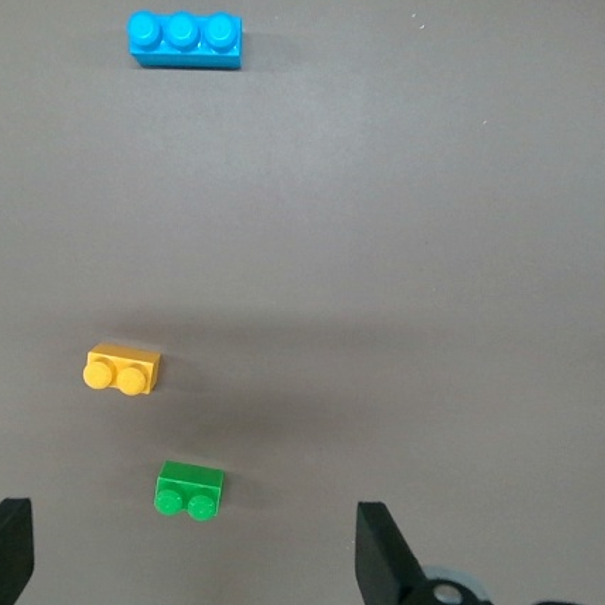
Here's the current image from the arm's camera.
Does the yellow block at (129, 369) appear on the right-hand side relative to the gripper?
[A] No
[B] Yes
A
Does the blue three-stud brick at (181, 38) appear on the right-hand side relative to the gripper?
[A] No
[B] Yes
A
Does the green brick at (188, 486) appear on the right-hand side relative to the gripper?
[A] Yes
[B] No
B
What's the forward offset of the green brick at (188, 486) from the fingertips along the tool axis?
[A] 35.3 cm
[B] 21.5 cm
A
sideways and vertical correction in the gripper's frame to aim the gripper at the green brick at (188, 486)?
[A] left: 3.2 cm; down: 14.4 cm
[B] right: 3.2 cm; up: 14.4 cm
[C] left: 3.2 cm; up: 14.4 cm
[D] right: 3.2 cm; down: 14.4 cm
A
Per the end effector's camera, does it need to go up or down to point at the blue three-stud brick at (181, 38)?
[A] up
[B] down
A
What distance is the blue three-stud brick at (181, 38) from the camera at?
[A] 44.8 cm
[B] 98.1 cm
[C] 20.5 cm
A
